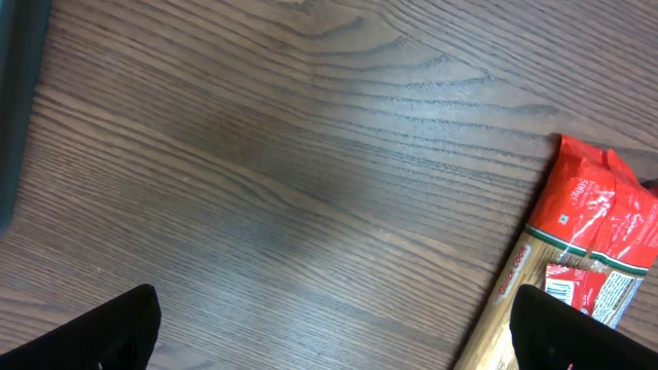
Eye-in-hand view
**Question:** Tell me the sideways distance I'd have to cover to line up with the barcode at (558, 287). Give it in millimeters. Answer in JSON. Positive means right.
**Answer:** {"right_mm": 148}

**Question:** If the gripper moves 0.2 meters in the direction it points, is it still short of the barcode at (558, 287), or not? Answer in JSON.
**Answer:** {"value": false}

